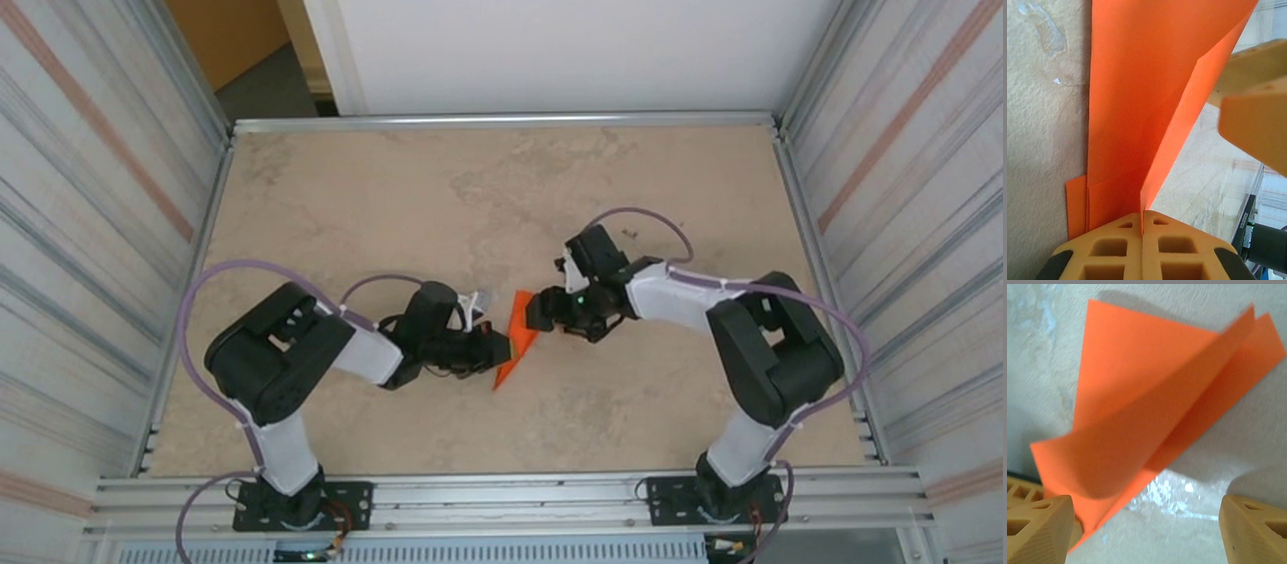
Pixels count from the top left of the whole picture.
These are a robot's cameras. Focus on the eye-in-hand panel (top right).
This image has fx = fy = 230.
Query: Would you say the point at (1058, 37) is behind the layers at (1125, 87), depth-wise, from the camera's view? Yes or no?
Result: No
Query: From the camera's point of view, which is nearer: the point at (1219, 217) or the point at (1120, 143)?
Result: point at (1120, 143)
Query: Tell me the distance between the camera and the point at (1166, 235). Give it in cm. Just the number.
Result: 7.2
